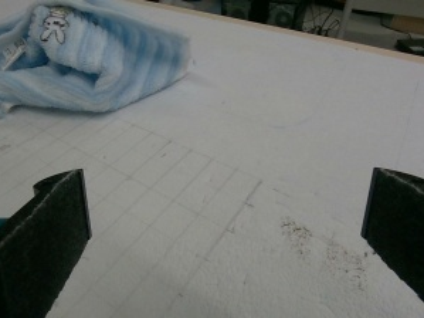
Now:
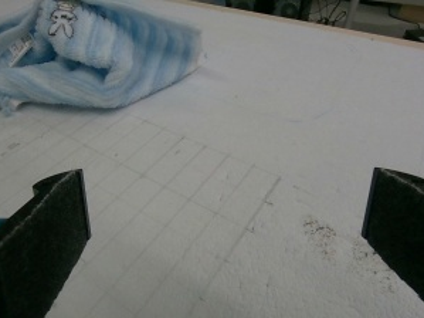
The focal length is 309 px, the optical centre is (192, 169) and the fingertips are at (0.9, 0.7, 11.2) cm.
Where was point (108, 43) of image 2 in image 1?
[99, 49]
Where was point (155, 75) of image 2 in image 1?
[144, 81]
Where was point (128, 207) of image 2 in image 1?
[114, 208]
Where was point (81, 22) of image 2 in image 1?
[73, 28]
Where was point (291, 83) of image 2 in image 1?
[276, 90]
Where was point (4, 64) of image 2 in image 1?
out of view
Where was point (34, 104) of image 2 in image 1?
[26, 107]
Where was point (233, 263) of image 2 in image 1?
[212, 261]
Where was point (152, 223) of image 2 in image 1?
[136, 223]
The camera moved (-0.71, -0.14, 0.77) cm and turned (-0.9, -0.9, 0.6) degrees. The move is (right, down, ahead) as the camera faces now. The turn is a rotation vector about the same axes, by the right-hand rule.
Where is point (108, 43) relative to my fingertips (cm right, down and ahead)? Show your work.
In image 1: (99, 49)
Lens distortion: small
Corrected for the turn = (99, 49) rotated by (0.9, 0.9, -0.6) degrees = (102, 45)
Shift in x = 102 - 108 = -6 px, too small to triangulate
Estimated depth ~ 24.5 cm
Right of the camera = (x - centre x) * depth / focal length = (108 - 192) * 24.5 / 309 = -6.7 cm
Down from the camera = (y - centre y) * depth / focal length = (43 - 169) * 24.5 / 309 = -10.0 cm
From the fingertips = (right, down, depth) - fingertips = (-6.7, -10.0, 24.5) - (0.9, 0.7, 11.2) = (-7.6, -10.7, 13.3) cm
Would closing now pinch that exact spot? no
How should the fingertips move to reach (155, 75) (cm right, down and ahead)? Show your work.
In image 1: (144, 81)
Lens distortion: small
Corrected for the turn = (144, 81) rotated by (0.9, 0.9, -0.6) degrees = (148, 76)
Shift in x = 148 - 155 = -7 px, too small to triangulate
Estimated depth ~ 27.3 cm
Right of the camera = (x - centre x) * depth / focal length = (155 - 192) * 27.3 / 309 = -3.3 cm
Down from the camera = (y - centre y) * depth / focal length = (75 - 169) * 27.3 / 309 = -8.3 cm
From the fingertips = (right, down, depth) - fingertips = (-3.3, -8.3, 27.3) - (0.9, 0.7, 11.2) = (-4.2, -9.0, 16.1) cm
Would closing now pinch that exact spot? no
